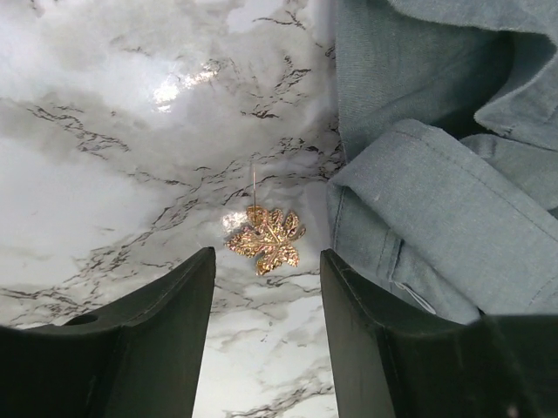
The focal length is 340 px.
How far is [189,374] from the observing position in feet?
0.35

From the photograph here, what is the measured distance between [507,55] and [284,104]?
0.323ft

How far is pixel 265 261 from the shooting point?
0.619 feet

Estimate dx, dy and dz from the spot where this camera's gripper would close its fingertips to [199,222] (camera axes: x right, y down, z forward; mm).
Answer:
(-36, -14, 28)

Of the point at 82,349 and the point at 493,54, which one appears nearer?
the point at 82,349

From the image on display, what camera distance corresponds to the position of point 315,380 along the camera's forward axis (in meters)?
0.23

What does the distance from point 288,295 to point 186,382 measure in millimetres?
105

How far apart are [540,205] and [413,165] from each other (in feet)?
0.20

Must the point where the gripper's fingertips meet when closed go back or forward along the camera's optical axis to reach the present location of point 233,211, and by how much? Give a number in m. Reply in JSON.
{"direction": "forward", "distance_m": 0.027}

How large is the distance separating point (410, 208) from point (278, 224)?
0.242ft

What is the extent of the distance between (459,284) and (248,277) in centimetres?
10.6

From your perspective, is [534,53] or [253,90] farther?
[253,90]

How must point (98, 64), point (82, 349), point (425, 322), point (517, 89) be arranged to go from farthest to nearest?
point (98, 64) > point (517, 89) > point (425, 322) > point (82, 349)

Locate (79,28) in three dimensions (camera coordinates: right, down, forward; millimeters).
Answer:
(-81, -75, 136)

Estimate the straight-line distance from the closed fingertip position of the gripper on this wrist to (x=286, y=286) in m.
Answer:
0.06

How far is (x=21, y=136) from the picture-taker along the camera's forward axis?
0.15m

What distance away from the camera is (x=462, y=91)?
0.15 metres

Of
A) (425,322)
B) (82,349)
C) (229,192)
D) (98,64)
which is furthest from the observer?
(229,192)

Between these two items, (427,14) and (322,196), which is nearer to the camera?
(427,14)

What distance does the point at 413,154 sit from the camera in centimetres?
12.2

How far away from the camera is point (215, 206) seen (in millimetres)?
174

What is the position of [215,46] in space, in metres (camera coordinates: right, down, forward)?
(-0.028, -0.071, 0.144)

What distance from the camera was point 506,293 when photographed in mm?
149

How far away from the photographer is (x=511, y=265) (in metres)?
0.14

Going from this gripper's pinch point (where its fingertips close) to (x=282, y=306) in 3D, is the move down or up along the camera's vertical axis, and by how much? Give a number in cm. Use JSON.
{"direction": "down", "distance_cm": 3.7}

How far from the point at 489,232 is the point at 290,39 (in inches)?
4.51

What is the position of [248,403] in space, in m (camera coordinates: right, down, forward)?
(-0.023, 0.133, 0.237)
